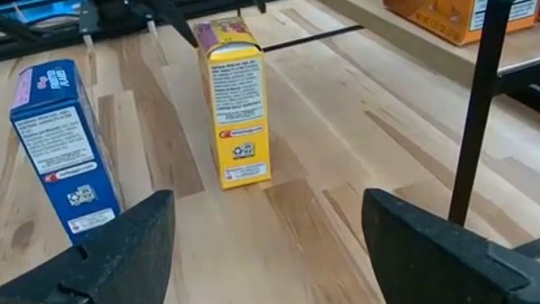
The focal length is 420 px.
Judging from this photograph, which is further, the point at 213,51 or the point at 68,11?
the point at 68,11

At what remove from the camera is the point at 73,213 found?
0.297m

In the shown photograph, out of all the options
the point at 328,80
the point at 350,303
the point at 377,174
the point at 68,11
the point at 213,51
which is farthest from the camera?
the point at 68,11

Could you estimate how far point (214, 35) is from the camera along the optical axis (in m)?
0.305

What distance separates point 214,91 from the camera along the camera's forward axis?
302mm

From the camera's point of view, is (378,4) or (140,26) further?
(140,26)

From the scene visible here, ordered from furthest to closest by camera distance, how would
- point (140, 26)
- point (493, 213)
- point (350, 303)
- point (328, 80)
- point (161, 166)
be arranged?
point (140, 26), point (328, 80), point (161, 166), point (493, 213), point (350, 303)

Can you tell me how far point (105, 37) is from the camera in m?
0.689

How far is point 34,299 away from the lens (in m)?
0.055

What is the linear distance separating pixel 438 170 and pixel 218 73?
0.654 ft

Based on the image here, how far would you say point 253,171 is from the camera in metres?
0.355

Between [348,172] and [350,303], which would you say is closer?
[350,303]

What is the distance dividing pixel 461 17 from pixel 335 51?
37.2cm

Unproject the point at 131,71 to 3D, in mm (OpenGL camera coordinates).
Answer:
(-195, 114, -574)

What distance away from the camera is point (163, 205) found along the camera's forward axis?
0.094 m

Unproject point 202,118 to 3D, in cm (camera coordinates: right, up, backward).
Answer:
(-7.4, 3.7, -45.8)

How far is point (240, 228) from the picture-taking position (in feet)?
1.060

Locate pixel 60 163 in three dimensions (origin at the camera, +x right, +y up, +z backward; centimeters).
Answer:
(-14.0, -0.8, -27.2)

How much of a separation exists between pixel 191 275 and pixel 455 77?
205 mm

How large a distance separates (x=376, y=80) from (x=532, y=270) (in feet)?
1.460

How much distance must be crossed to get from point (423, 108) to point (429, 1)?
0.764ft

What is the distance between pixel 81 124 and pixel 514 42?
24.6 centimetres

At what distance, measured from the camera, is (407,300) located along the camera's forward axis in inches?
3.44
